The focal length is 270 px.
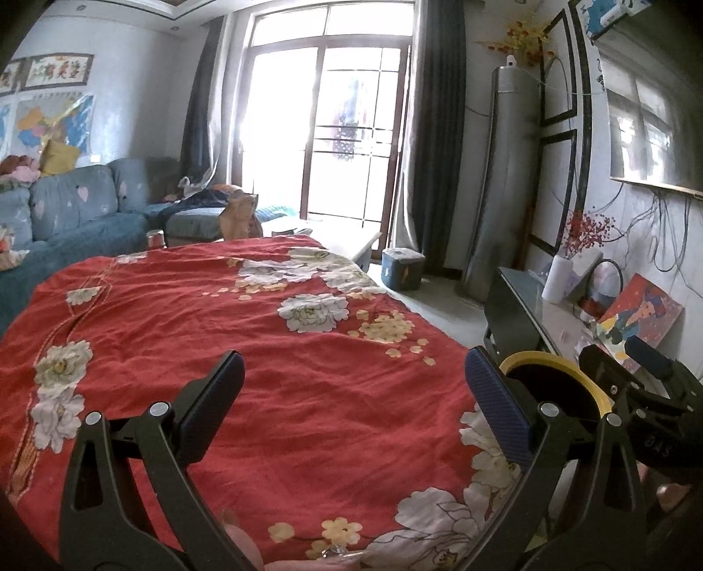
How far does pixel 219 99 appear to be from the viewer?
2.076 meters

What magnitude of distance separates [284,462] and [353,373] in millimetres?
145

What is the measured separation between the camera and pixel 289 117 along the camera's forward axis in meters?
2.312

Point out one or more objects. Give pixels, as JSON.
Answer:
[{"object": "glass balcony door", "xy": [334, 119]}]

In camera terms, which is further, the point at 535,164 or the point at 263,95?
the point at 263,95

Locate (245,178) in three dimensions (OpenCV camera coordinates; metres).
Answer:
(-1.137, -1.085, 2.598)

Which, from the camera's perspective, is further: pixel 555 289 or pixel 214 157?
pixel 214 157

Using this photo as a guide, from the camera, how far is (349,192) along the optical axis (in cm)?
249.6

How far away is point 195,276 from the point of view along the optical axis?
1.658 feet

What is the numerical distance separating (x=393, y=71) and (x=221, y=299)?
2538 millimetres

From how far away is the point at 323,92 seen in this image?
2174mm

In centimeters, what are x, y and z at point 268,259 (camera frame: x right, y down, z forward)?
(-20.4, -4.9, 63.9)

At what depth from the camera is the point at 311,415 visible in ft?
0.807

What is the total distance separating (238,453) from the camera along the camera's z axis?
0.622 feet

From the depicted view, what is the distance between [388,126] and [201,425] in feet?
8.452

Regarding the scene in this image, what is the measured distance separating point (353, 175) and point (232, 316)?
230.2 cm

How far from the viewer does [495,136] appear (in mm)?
1519

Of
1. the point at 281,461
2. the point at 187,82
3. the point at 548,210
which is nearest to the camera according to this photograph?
the point at 281,461
